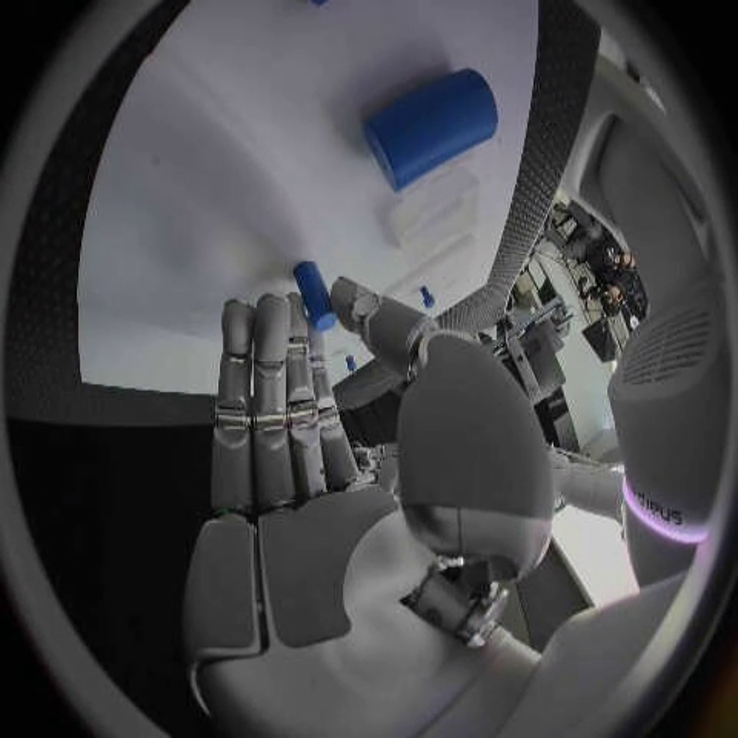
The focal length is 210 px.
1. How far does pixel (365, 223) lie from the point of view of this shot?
13.0 cm
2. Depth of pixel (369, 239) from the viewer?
14.3 cm
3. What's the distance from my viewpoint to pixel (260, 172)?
7.5 cm
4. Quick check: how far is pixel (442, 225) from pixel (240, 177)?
15.3 cm
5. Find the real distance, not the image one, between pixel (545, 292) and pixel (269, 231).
166.7 cm
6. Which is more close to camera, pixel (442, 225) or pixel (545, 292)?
pixel (442, 225)
